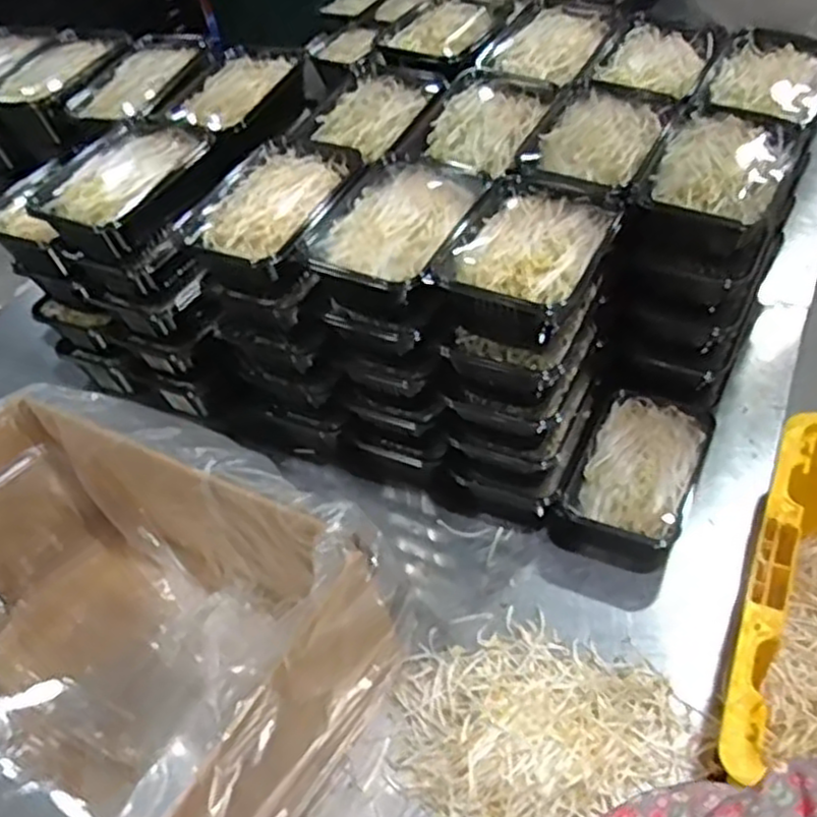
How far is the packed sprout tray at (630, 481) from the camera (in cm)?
81.9
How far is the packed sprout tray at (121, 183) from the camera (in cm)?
79.9
